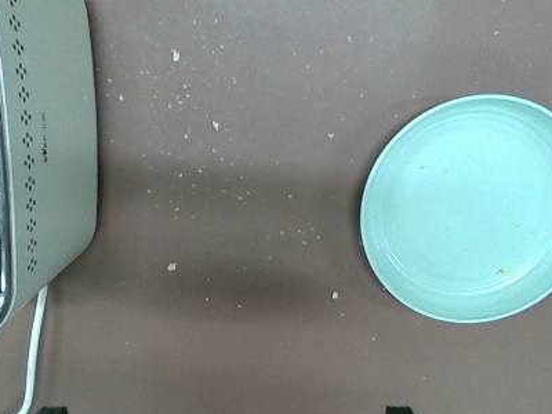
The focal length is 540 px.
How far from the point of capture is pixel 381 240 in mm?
475

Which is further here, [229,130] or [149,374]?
[149,374]

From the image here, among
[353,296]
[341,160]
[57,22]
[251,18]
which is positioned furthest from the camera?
[353,296]

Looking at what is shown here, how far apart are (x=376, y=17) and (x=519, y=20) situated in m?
0.117

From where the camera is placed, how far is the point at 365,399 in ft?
1.721

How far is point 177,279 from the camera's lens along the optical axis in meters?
0.492

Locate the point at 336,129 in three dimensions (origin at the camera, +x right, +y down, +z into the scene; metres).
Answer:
(0.051, -0.067, 0.461)

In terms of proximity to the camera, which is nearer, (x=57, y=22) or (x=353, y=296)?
(x=57, y=22)

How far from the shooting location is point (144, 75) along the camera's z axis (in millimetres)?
448

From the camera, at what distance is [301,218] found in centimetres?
47.9

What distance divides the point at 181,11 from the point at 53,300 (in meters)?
0.287

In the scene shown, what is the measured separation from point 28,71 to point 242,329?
297 millimetres

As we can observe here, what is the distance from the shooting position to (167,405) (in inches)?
20.64

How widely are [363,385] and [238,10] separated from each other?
36.4cm

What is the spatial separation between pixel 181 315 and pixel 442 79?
1.027 ft

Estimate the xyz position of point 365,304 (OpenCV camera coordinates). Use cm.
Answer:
(8.3, 9.1, 50.0)

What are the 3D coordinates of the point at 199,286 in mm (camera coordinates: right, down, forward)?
(-71, 74, 494)

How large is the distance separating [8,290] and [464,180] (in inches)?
14.36

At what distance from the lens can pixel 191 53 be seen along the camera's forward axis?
44.4 cm

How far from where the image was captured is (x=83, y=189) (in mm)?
420

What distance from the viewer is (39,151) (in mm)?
331

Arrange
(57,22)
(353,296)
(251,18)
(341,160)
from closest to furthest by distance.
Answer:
(57,22) < (251,18) < (341,160) < (353,296)

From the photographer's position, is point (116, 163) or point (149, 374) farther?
point (149, 374)
